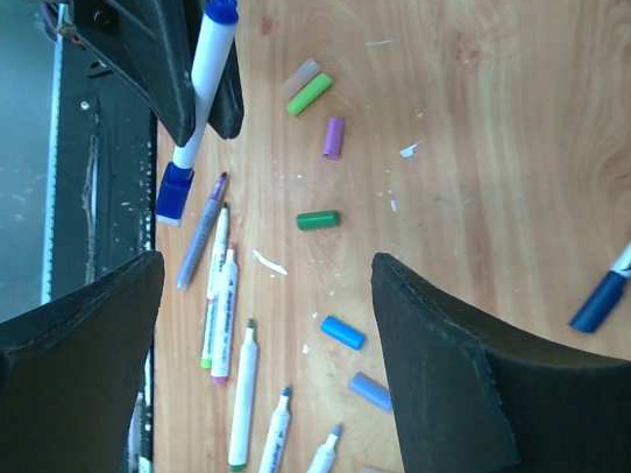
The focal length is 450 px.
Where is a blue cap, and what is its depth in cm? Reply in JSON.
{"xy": [333, 326], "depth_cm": 32.6}
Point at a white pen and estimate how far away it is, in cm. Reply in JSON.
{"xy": [248, 352], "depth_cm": 34.8}
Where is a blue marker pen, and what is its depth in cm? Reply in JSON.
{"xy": [220, 20], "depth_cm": 12.9}
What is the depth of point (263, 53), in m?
0.400
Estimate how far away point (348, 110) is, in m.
0.360
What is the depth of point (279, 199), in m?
0.370
